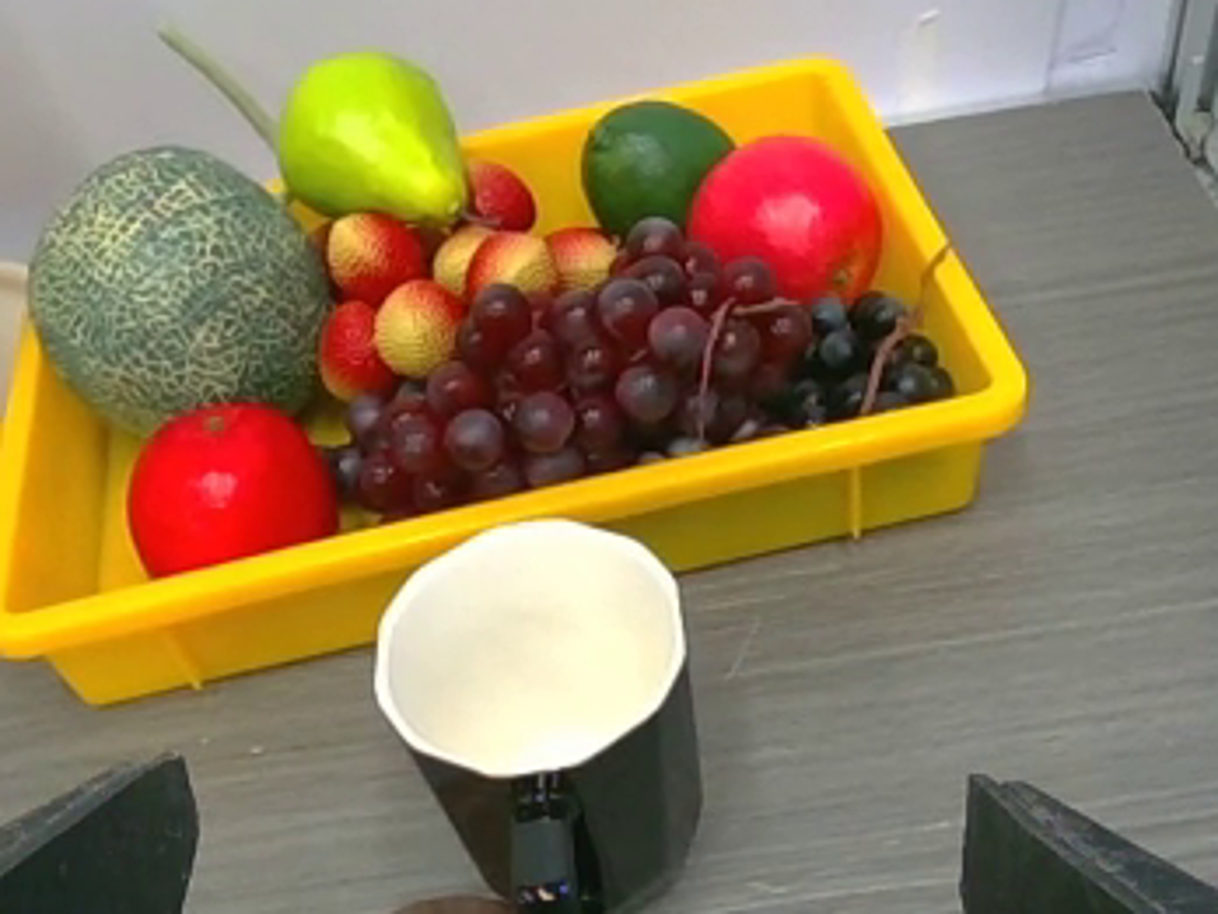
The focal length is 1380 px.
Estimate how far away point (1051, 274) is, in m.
0.594
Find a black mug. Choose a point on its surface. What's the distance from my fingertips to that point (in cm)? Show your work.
Where the fingertips would meet: pixel (567, 805), depth: about 14.9 cm
Black mug: pixel (530, 642), depth: about 38.7 cm
Forward = object depth - fingertip depth = 38.7 - 14.9 = 23.8 cm
Right of the fingertips: about -1.5 cm
Down from the fingertips: about -1.7 cm
Total distance = sqrt(forward^2 + right^2 + down^2) = sqrt(23.8^2 + (-1.5)^2 + (-1.7)^2) = 23.9 cm
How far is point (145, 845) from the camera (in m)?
0.138
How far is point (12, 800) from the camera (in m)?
0.495
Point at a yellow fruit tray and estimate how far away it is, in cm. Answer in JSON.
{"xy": [71, 467], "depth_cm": 55.2}
